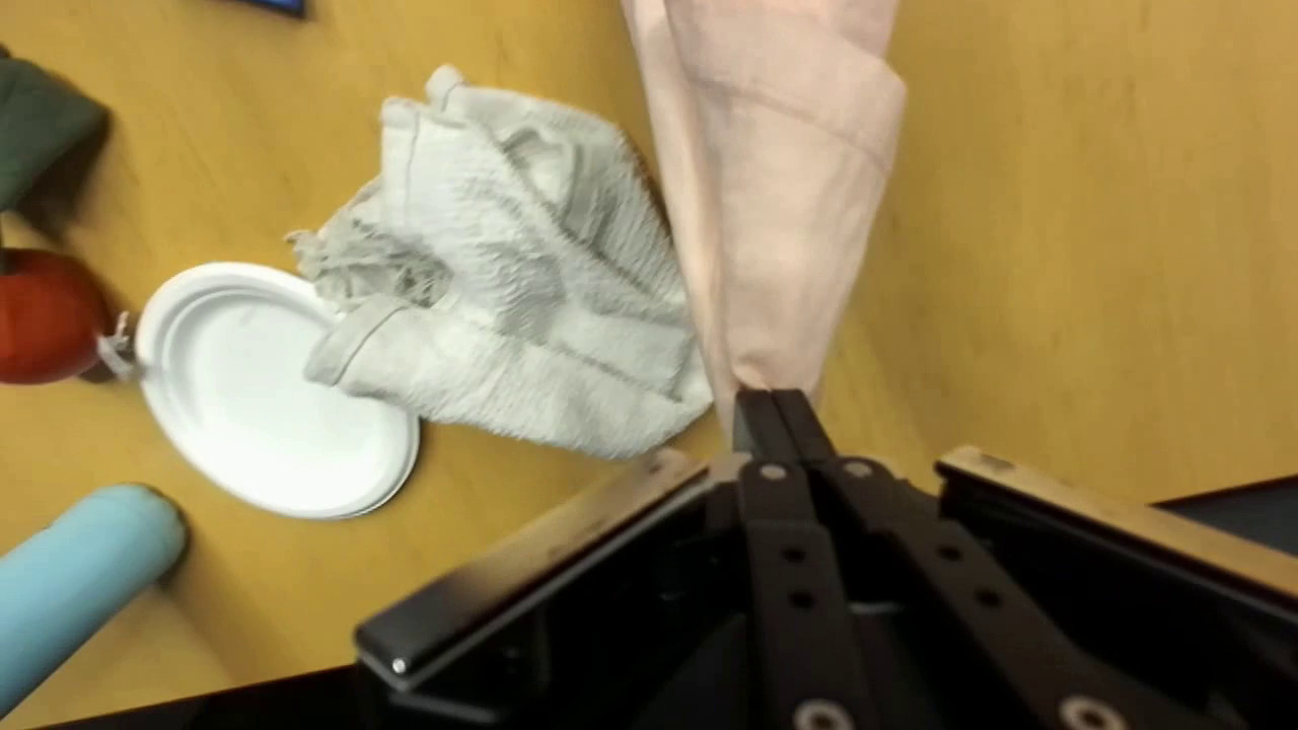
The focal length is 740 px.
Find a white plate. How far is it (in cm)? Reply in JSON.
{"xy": [259, 406], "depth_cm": 45.2}
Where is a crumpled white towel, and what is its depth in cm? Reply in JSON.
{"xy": [517, 283], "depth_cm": 33.8}
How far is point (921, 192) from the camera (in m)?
0.340
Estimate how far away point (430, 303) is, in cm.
35.1
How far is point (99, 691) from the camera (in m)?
0.611
